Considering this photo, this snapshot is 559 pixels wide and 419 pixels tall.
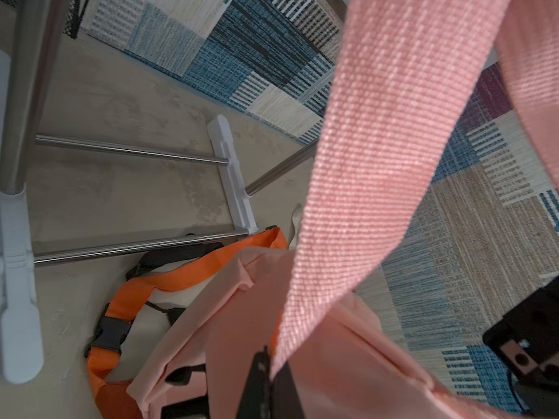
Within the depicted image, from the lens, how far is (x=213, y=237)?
54.3 cm

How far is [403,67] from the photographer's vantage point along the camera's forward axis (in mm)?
59

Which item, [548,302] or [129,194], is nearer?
[548,302]

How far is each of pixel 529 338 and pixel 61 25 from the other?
34.8 cm

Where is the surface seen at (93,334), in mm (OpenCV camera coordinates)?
(-245, 154, 349)

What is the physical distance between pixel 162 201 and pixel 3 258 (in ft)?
0.743

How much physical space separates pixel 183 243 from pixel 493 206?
74.5cm

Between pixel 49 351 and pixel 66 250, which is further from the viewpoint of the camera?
pixel 66 250

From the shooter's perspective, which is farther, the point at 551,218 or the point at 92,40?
the point at 551,218

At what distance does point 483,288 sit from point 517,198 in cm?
22.1

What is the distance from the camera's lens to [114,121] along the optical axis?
484 mm

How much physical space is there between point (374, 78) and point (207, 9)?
611 millimetres

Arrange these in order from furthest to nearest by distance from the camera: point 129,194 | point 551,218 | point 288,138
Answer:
point 288,138, point 551,218, point 129,194

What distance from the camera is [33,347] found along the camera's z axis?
30.0 cm

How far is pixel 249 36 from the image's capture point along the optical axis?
0.614 metres

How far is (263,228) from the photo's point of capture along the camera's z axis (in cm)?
67.1

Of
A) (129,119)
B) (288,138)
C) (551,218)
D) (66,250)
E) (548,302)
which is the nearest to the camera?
(548,302)

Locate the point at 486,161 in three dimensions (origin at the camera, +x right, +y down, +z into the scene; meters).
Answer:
(0.534, -0.116, 0.720)

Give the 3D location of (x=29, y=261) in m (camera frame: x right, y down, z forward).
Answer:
(-0.307, 0.060, 0.325)

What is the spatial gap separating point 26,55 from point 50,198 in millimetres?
244

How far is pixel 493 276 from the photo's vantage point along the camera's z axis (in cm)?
68.2

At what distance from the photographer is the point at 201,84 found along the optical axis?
0.690m

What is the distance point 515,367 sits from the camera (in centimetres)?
16.2
